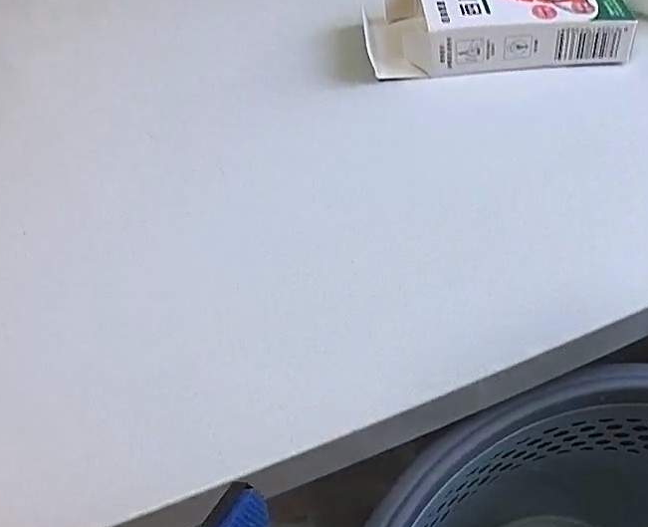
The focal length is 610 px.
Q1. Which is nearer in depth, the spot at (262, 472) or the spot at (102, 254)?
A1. It's the spot at (262, 472).

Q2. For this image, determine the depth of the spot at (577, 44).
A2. It's roughly 25.1 cm from the lens.

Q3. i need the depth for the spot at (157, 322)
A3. 22.2 cm, roughly.

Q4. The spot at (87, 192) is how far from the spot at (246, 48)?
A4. Roughly 10.7 cm.

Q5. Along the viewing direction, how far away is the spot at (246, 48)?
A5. The spot at (246, 48) sits about 30.1 cm away.

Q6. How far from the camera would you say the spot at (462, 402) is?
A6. The camera is 20.4 cm from the spot at (462, 402).

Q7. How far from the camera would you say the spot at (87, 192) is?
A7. It's about 26.6 cm away.

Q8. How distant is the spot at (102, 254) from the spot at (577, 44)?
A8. About 22.8 cm apart.

